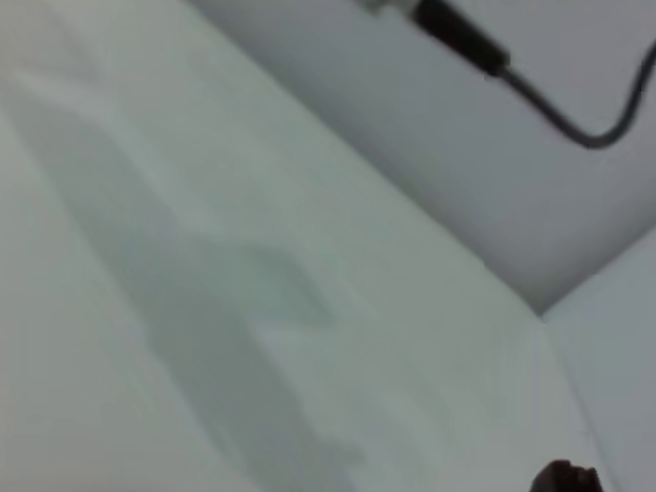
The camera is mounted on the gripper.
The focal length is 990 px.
### Point <373, 429> is it farther from camera than point <627, 82>? Return JSON.
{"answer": false}

### Let me know whether point <416, 376> is farther from the camera than 60 centimeters. Return JSON.
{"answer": false}

### Give me the range from the camera to point <38, 151>. Give it in centimeters. Round it. Return JSON.
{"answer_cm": 35}

### Please report the distance between the lens and point <275, 363>. Give it in centimeters. Round it. Return JSON.
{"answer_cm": 37}

### What depth does the camera see point <80, 489> at, in centimeters? Round it. Return JSON.
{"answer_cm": 25}

### Report the depth value at point <545, 223>. Give it in centimeters. Round it. Return JSON.
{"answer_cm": 68}

### How much is the distance from point <416, 376> to point <627, 82>, in centimeters? Round it. Return JSON.
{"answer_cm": 27}

